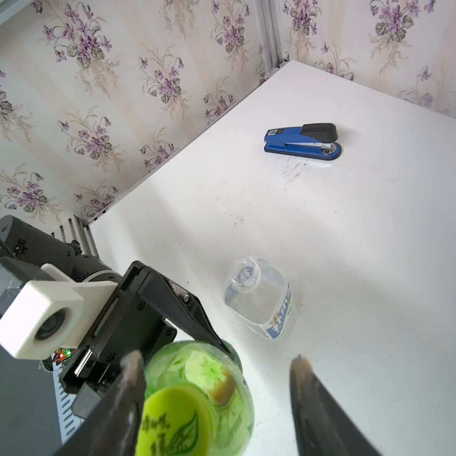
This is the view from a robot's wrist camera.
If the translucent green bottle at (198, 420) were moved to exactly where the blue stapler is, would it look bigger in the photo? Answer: No.
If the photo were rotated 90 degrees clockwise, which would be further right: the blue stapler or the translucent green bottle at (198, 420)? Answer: The blue stapler.
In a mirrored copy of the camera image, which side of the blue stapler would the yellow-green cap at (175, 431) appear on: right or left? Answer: Right.
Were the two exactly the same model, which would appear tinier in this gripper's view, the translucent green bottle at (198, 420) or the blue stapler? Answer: The blue stapler.
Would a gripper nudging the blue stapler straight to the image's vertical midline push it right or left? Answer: Left.
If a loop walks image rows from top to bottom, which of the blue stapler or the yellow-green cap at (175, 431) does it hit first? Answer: The blue stapler.
